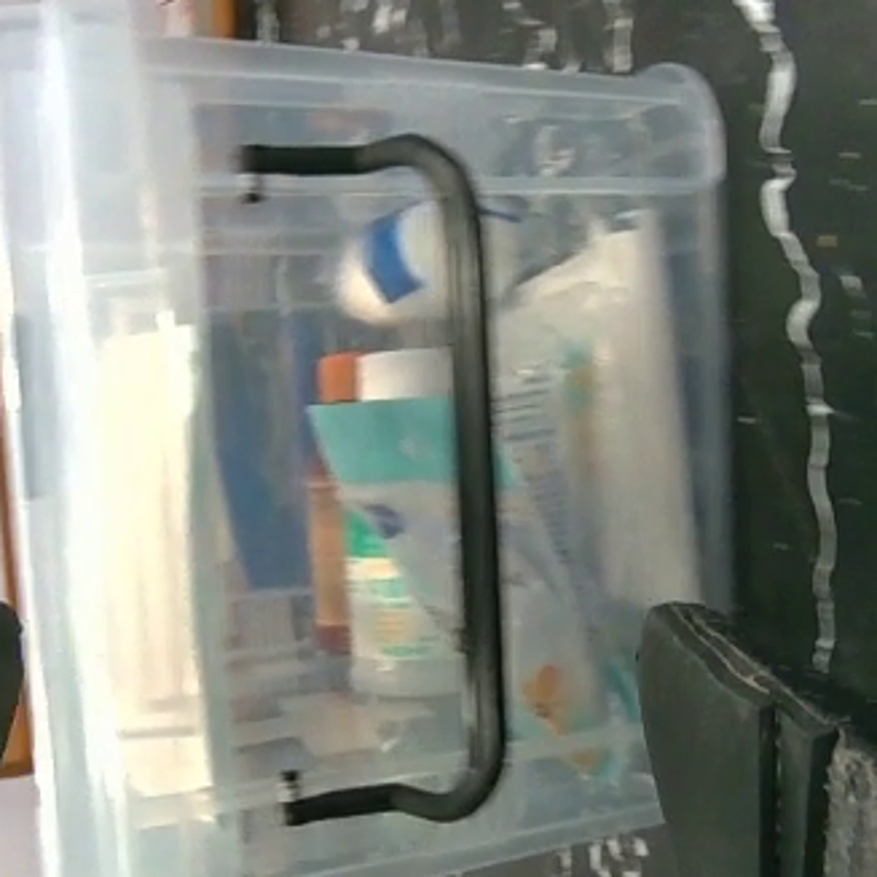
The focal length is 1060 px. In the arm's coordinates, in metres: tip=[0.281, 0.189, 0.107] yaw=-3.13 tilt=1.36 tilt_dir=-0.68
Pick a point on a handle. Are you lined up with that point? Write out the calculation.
Handle: pixel (392, 154)
Where the gripper would land if it went straight down: (481, 605)
Gap right in the image: about -0.025 m
Gap up in the image: about 0.066 m
Image right, in the arm's axes = (cos(yaw), sin(yaw)) = (cos(-3.13), sin(-3.13)) = (-1.000, -0.012)
Image up, in the arm's axes = (-sin(yaw), cos(yaw)) = (0.012, -1.000)
Move = gap right * image right + gap up * image up = -0.025 * (-1.000, -0.012) + 0.066 * (0.012, -1.000) = (0.026, -0.066) m
Goal = tip + move = (0.281, 0.189) + (0.026, -0.066) = (0.307, 0.123) m
Length of the move = sqrt(0.026^2 + (-0.066)^2) = 0.071 m
Lined up (within 0.02 m)? 0.071 >= 0.02, so no
